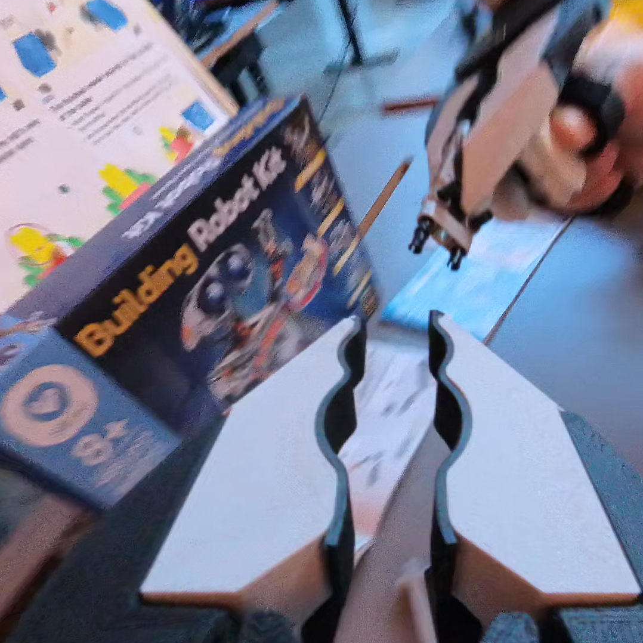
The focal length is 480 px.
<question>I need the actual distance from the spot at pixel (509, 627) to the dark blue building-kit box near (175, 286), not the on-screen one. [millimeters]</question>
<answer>312 mm.</answer>
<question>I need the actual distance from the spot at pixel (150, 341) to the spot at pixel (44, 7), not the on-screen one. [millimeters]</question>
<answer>282 mm.</answer>
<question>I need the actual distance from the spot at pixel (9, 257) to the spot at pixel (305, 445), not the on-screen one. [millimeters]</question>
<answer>361 mm.</answer>
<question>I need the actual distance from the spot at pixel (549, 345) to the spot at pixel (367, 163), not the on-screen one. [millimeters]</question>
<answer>492 mm.</answer>
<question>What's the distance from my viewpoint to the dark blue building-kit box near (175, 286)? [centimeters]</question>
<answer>33.8 cm.</answer>
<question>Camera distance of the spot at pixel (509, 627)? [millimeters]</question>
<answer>52 mm.</answer>
